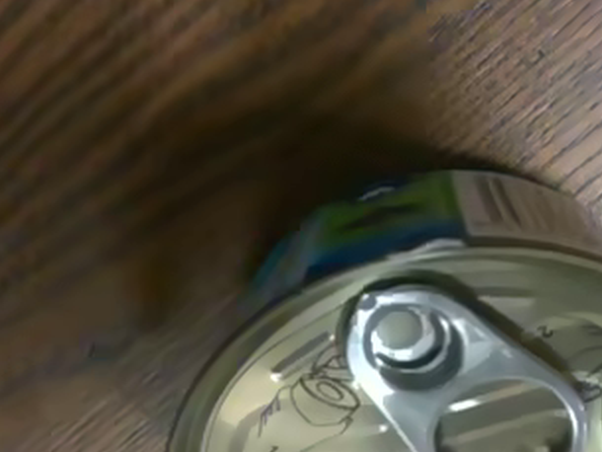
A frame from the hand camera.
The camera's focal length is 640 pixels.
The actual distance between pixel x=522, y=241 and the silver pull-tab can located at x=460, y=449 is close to 29 mm.
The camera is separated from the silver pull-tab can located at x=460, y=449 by 76 mm.
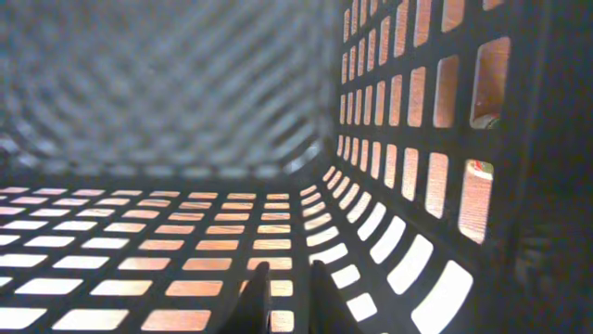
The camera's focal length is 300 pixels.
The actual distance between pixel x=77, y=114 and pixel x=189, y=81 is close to 116 mm.
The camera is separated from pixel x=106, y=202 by 260 mm.
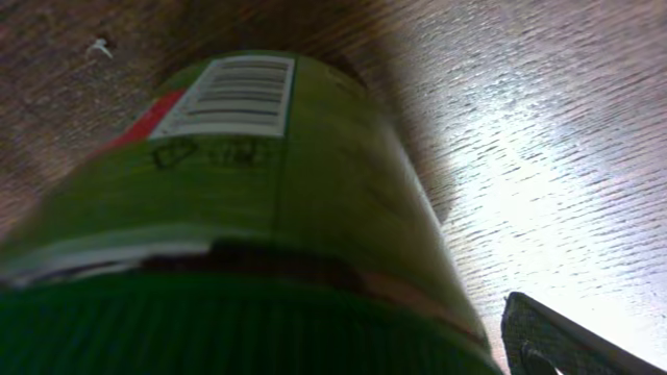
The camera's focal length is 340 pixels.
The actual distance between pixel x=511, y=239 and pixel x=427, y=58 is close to 71 mm.
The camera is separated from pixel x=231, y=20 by 70 mm.
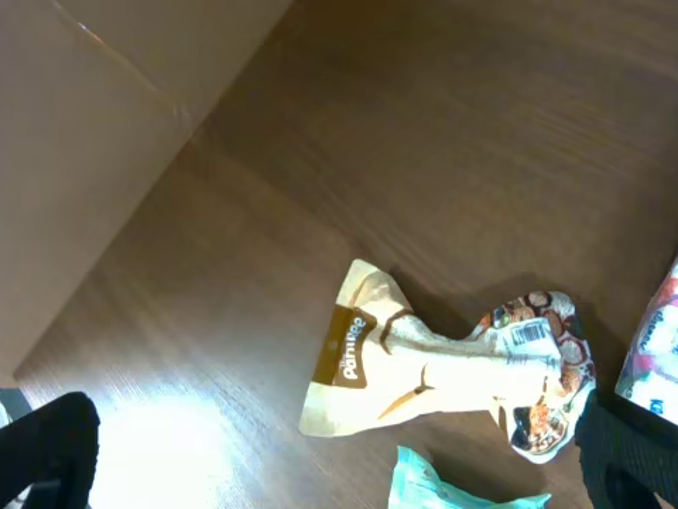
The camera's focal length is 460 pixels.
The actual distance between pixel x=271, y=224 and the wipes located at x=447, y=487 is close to 302 mm.
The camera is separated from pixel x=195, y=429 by 460 mm.
